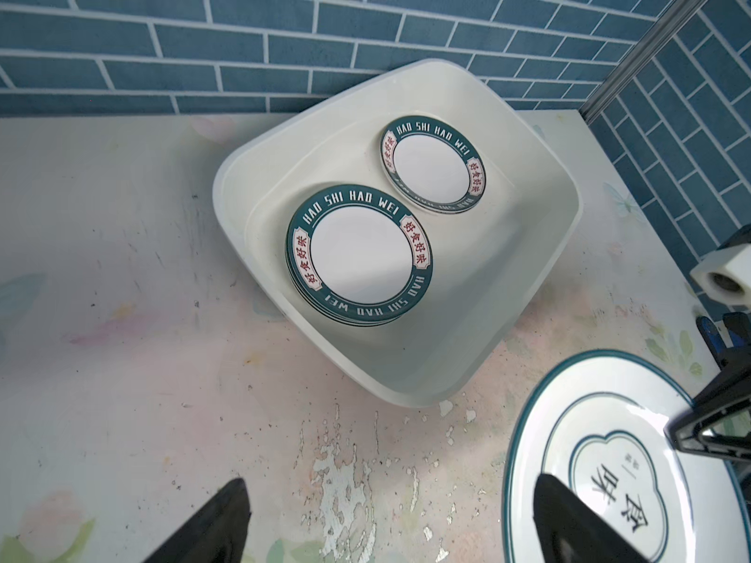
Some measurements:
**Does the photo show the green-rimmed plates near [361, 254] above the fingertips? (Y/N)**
Y

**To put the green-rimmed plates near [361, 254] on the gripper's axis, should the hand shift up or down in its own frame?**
down

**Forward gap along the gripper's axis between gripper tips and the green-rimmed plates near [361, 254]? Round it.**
33 cm

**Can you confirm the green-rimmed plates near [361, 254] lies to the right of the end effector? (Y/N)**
N

